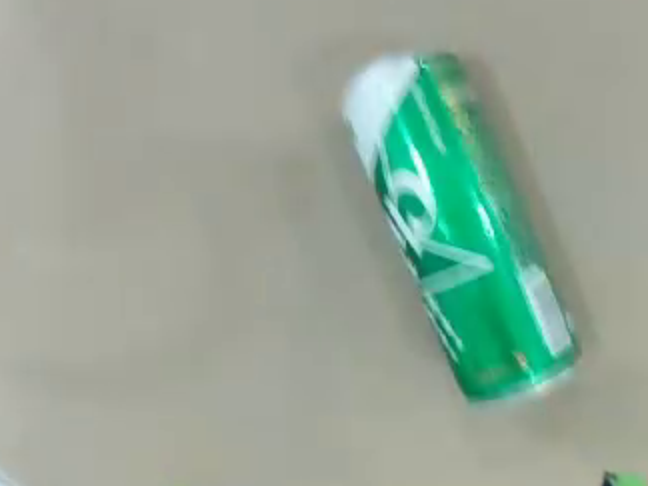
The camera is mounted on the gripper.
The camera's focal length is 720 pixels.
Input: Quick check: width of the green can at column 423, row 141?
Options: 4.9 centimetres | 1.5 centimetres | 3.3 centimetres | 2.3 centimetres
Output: 4.9 centimetres
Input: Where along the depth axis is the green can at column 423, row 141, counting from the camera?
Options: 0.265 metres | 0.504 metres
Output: 0.265 metres
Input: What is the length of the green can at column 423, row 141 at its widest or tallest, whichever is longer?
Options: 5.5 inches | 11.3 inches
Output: 5.5 inches
